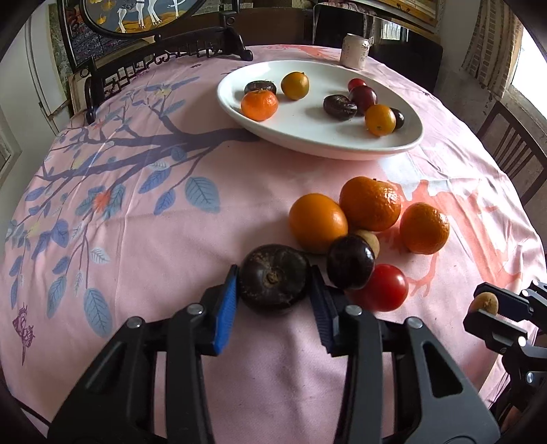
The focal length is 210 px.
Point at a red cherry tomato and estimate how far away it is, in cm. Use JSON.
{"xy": [384, 292], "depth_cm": 10.0}
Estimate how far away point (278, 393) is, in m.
0.086
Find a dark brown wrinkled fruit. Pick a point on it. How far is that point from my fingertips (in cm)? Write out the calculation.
Where the fingertips would meet: at (273, 271), depth: about 13.1 cm
Dark brown wrinkled fruit: at (274, 273), depth: about 10.8 cm
Forward = object depth - fingertip depth = 10.8 - 13.1 = -2.3 cm
Right of the fingertips: about 0.1 cm
Down from the fingertips: about -0.5 cm
Total distance = sqrt(forward^2 + right^2 + down^2) = sqrt((-2.3)^2 + 0.1^2 + (-0.5)^2) = 2.4 cm
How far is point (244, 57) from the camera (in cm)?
38.5
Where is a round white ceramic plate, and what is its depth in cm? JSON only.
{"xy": [301, 127], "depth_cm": 20.7}
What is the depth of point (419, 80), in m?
1.003
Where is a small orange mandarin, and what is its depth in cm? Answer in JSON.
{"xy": [259, 105], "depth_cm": 18.9}
